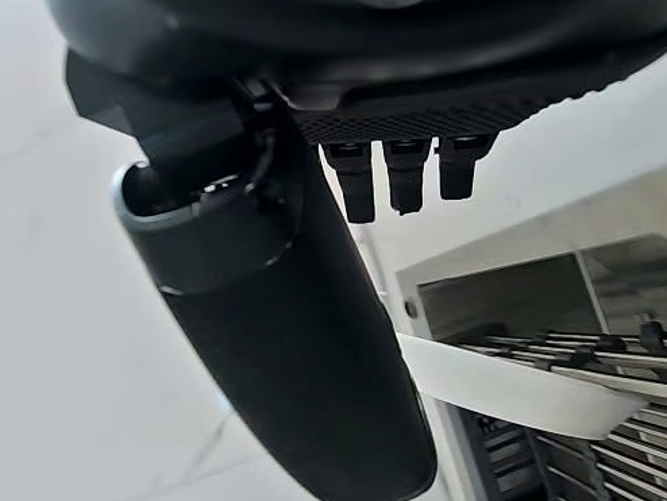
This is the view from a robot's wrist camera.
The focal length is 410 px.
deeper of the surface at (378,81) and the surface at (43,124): surface at (43,124)
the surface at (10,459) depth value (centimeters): 52.7
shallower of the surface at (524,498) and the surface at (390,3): surface at (390,3)
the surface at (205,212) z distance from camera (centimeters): 5.4
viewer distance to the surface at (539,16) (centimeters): 4.6
